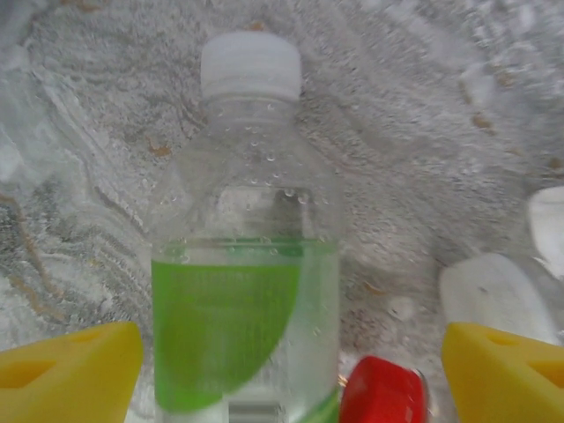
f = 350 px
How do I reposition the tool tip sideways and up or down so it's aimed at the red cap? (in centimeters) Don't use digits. Right three centimetres, down two centimetres
